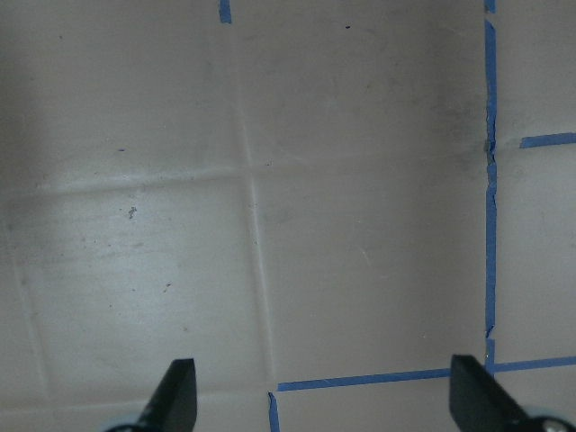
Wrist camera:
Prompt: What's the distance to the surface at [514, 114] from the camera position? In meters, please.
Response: 0.393 meters

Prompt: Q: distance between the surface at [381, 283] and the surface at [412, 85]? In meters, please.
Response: 0.196 meters

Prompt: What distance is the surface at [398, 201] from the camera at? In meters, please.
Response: 0.412 meters

